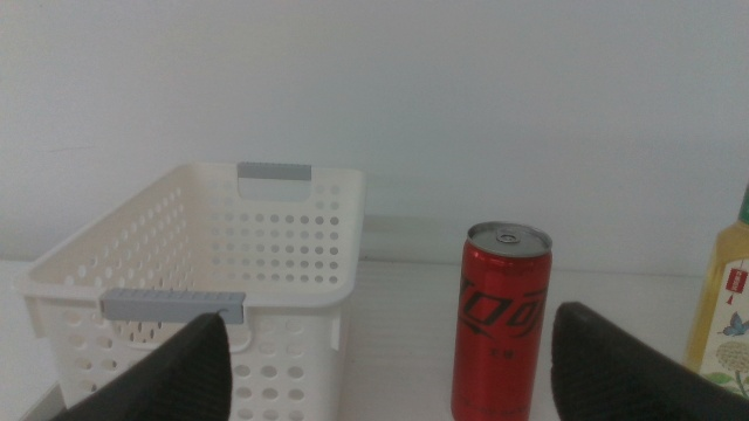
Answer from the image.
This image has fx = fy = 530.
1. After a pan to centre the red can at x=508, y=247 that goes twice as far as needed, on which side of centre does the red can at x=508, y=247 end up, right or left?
left
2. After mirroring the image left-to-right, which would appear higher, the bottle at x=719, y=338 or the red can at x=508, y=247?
the red can
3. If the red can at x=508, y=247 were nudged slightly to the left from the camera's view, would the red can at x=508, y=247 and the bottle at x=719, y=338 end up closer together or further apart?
further apart
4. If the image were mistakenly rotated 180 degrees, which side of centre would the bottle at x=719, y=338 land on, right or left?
left
